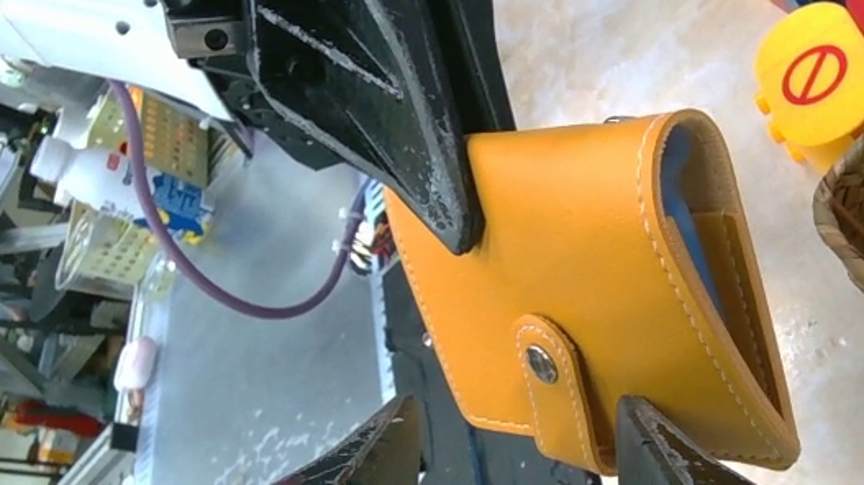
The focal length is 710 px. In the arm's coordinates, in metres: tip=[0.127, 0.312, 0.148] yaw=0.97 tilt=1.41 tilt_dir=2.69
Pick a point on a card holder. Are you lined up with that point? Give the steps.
Card holder: at (597, 307)
Where the gripper would land, going straight down: (557, 424)
Gap right in the picture ≈ 0.027 m
Gap up in the picture ≈ 0.012 m
Picture right, in the arm's axes = (cos(yaw), sin(yaw)) = (cos(0.97), sin(0.97)) = (0.565, 0.825)
Picture up, in the arm's axes = (-sin(yaw), cos(yaw)) = (-0.825, 0.565)
Move = gap right · picture right + gap up · picture up = 0.027 · (0.565, 0.825) + 0.012 · (-0.825, 0.565) = (0.005, 0.029) m
New position = tip + move = (0.127, 0.312) + (0.005, 0.029) = (0.132, 0.341) m
Distance to move = √(0.005² + 0.029²) = 0.029 m
Lined up (within 0.02 m)? 0.029 ≥ 0.02, so no
